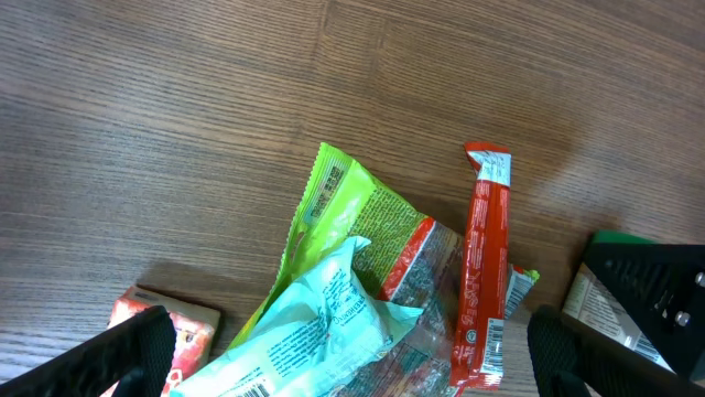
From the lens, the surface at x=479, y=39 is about 234 millimetres away.
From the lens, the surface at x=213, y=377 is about 170 millimetres away.
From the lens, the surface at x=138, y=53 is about 193 millimetres away.
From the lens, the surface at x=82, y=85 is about 188 millimetres away.
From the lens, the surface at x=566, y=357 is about 79 millimetres away.
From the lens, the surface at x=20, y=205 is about 188 millimetres away.
